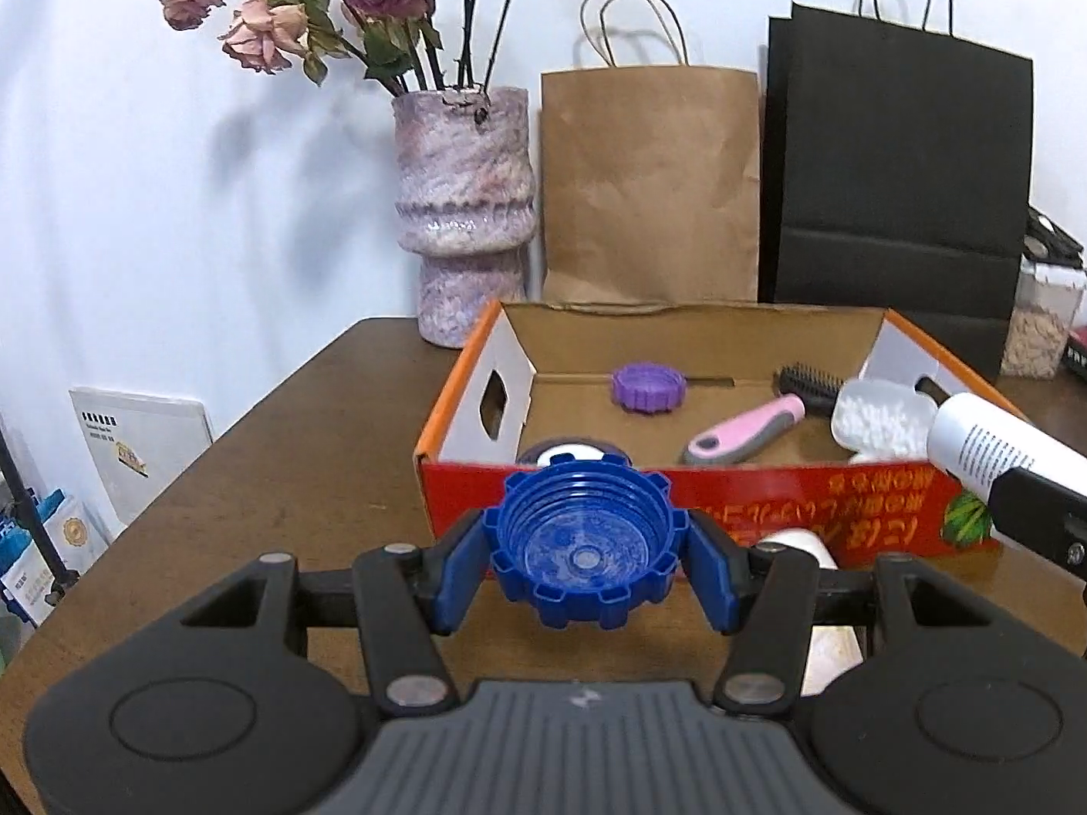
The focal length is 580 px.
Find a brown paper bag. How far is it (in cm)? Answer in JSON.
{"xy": [649, 183], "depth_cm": 50.2}
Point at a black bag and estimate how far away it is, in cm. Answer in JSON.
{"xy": [894, 176], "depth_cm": 42.9}
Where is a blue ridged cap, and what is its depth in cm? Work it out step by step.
Position in the image: (585, 545)
Edges: (489, 544), (683, 544)
Size in pixels = 683 − 489 = 194 px
Real size ≈ 4.7 cm
Depth = focal length × real size ÷ size in pixels = 580 × 4.7 ÷ 194 = 14.1 cm
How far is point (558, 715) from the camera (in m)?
0.055
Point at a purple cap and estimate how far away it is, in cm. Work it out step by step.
Position in the image: (646, 388)
Edges: (611, 388), (686, 388)
Size in pixels = 686 − 611 = 75 px
Real size ≈ 5.6 cm
Depth = focal length × real size ÷ size in pixels = 580 × 5.6 ÷ 75 = 43.3 cm
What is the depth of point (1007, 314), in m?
0.454
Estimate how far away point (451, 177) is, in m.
0.458
